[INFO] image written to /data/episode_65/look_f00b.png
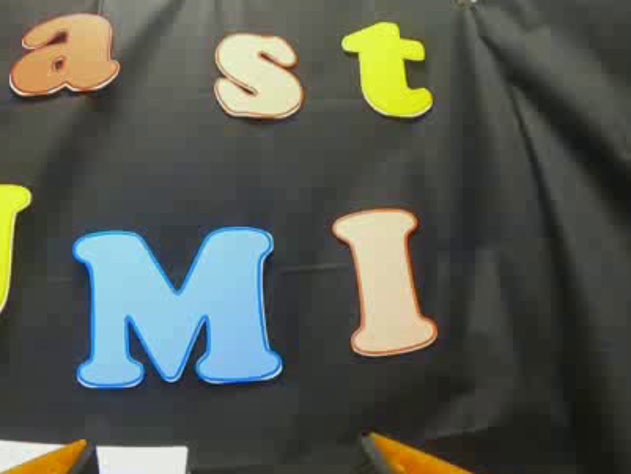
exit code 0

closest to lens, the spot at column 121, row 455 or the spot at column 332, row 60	The spot at column 121, row 455
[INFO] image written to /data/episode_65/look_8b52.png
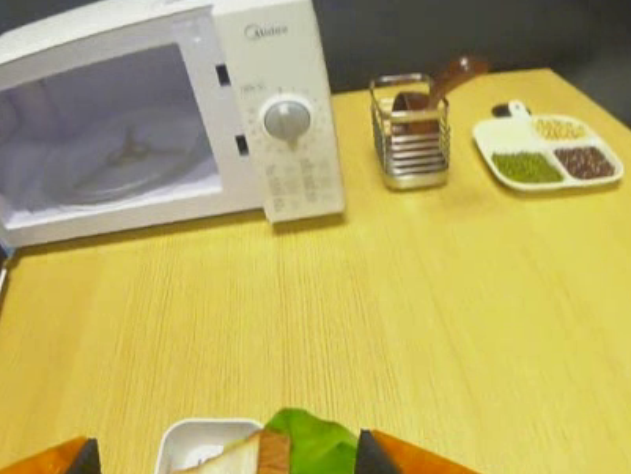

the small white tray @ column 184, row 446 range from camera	28 cm
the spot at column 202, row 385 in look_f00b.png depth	75 cm
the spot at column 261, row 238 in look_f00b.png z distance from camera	83 cm
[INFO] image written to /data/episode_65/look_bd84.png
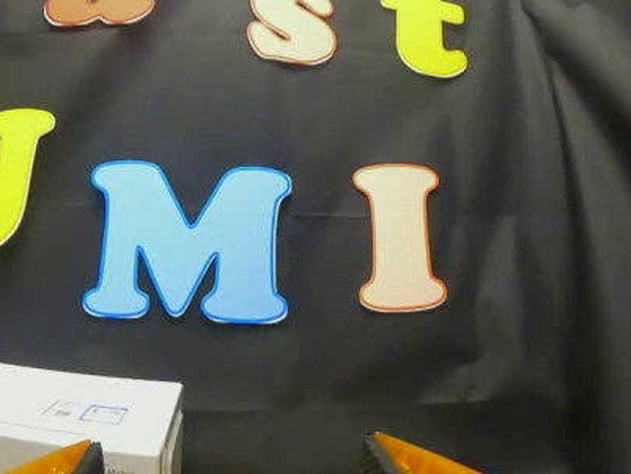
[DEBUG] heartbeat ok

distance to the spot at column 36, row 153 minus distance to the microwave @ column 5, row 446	38 cm
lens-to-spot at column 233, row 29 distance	86 cm
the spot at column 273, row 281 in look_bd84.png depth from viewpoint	79 cm
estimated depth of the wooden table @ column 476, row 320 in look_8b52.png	37 cm
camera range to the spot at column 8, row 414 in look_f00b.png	66 cm
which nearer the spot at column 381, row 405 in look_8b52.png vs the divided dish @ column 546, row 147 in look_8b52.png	The spot at column 381, row 405 in look_8b52.png
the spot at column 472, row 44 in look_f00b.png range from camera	107 cm
